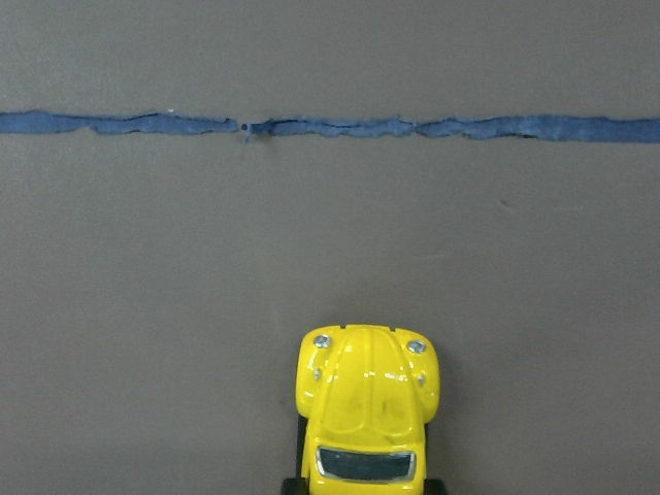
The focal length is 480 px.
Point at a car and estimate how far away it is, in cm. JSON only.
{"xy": [367, 378], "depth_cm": 14.4}
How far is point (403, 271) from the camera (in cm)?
17.7
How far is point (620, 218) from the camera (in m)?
0.17
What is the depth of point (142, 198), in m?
0.18
